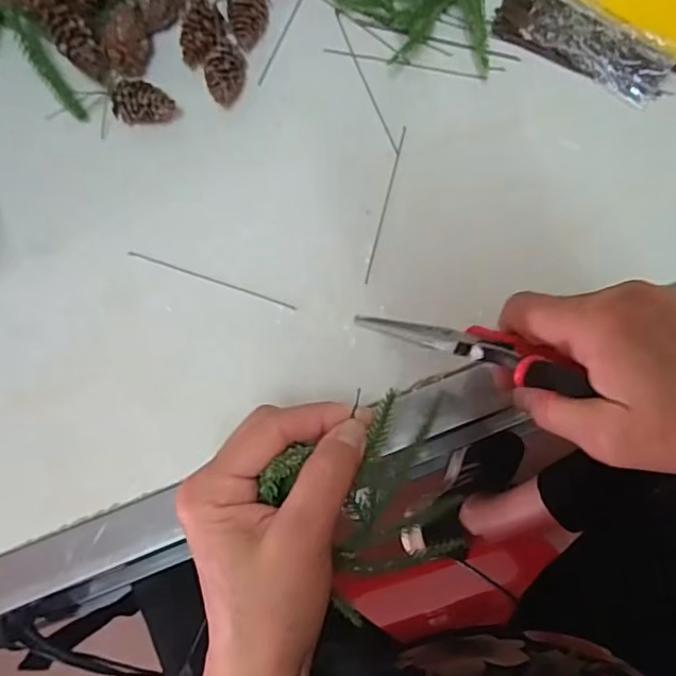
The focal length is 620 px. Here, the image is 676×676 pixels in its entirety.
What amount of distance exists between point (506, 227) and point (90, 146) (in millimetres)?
246

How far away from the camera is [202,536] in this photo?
249 mm

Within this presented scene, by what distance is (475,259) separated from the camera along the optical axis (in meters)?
0.357

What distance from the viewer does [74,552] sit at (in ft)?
1.119

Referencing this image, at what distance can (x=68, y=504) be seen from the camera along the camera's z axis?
0.349 metres

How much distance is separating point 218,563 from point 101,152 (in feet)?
0.859

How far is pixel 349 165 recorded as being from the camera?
15.14 inches

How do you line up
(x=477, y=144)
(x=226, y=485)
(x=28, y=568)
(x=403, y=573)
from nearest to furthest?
(x=226, y=485), (x=28, y=568), (x=477, y=144), (x=403, y=573)

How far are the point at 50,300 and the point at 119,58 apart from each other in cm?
14.2

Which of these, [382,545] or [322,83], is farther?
[382,545]

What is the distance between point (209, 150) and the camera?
396 mm

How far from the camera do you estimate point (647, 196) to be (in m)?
0.360

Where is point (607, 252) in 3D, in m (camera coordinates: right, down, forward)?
(0.158, -0.049, 0.351)

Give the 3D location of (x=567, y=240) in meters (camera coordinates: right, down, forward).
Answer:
(0.134, -0.056, 0.354)

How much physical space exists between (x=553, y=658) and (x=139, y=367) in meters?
0.317

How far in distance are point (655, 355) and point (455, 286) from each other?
0.500 ft

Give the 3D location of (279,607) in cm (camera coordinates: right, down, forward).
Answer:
(-2.3, 10.5, 23.4)

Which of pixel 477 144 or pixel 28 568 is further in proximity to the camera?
pixel 477 144

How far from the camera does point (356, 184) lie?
0.381m

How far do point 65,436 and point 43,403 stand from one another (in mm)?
23

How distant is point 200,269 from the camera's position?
38.0cm

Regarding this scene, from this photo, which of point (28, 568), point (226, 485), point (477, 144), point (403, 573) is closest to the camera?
point (226, 485)

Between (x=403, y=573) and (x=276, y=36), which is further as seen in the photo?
(x=403, y=573)
